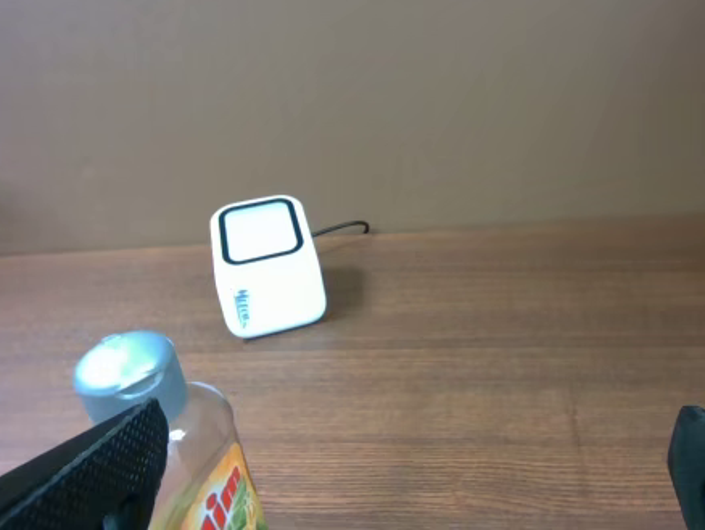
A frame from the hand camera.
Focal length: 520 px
**Is the yellow bottle located up or down from the white scanner, as seen in the picture?**
down

**Would you say the white scanner is narrower than 200 mm? True or false?**
true

**Which way does the yellow bottle need to move relative to the camera to reach the white scanner, farther or closer?**
farther

**Does the yellow bottle have to shift right or left so it's in the horizontal middle of the photo?**
right

